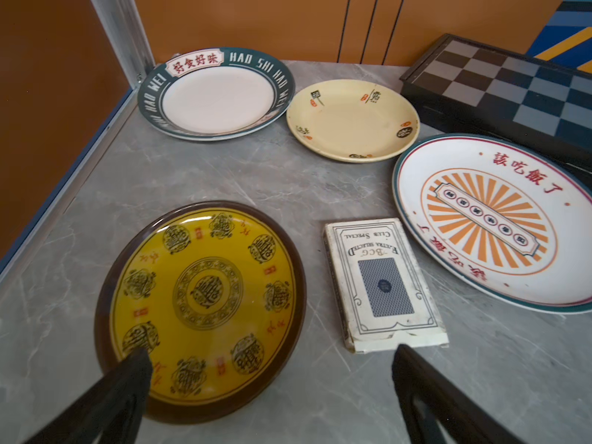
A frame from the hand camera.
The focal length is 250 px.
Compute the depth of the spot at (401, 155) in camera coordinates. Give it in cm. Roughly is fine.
26 cm
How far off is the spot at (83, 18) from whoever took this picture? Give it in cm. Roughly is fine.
30 cm
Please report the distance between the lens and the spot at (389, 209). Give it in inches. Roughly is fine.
10 in
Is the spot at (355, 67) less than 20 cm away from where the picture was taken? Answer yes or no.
No
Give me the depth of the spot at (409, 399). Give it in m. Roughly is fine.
0.09 m
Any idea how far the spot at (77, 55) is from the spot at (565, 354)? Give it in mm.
563 mm
